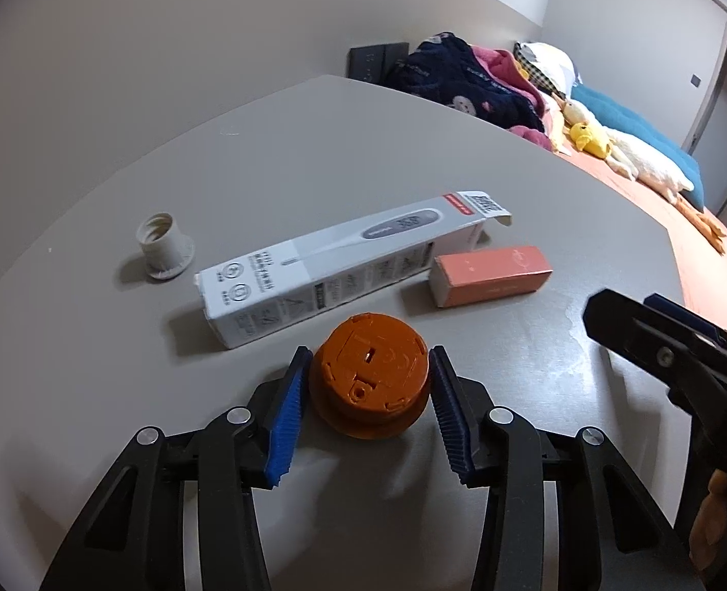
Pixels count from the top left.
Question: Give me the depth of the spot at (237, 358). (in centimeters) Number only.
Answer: 13

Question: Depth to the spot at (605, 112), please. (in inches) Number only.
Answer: 42

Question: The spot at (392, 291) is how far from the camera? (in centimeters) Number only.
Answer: 15

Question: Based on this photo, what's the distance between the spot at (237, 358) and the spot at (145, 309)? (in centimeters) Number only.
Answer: 6

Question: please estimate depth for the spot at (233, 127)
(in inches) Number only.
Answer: 10

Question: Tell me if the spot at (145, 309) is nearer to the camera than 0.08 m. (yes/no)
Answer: No

